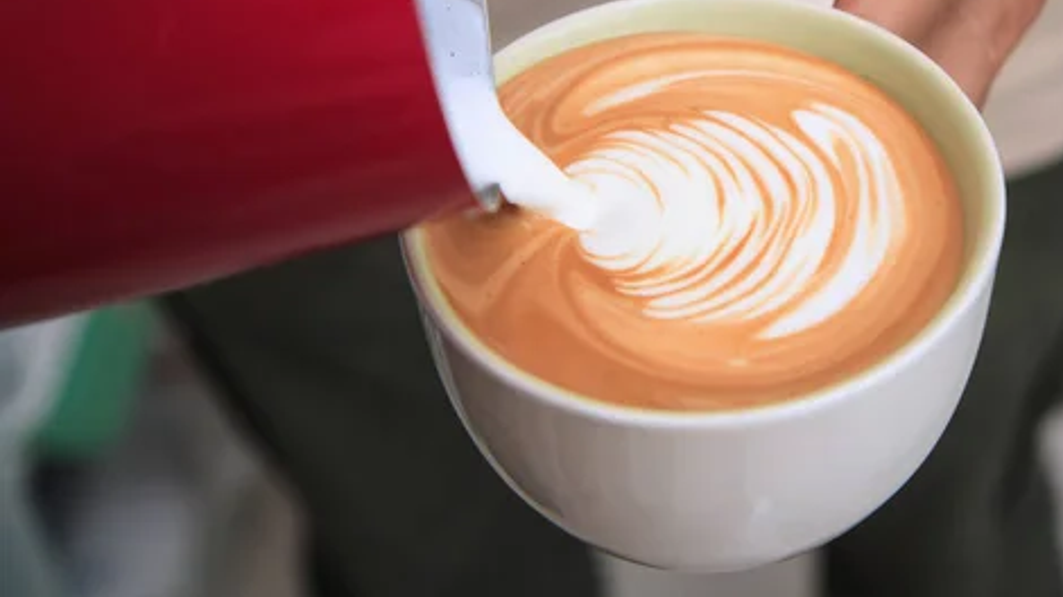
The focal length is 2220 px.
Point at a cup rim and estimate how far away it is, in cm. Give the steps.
Location: (767, 410)
Endpoints: (433, 351), (1003, 184)
Size in pixels = √((1003 − 433)² + (351 − 184)²) = 594 px
True size ≈ 9.8 cm
Depth = focal length × true size ÷ size in pixels = 2220 × 9.8 ÷ 594 = 36.6 cm
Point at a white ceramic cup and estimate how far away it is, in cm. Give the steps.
Location: (763, 446)
Endpoints: (623, 555), (903, 44)
Size in pixels = √((903 − 623)² + (555 − 44)²) = 583 px
True size ≈ 9.7 cm
Depth = focal length × true size ÷ size in pixels = 2220 × 9.7 ÷ 583 = 36.9 cm
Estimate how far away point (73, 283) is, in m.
0.34
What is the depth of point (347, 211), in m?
0.34
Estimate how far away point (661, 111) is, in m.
0.43
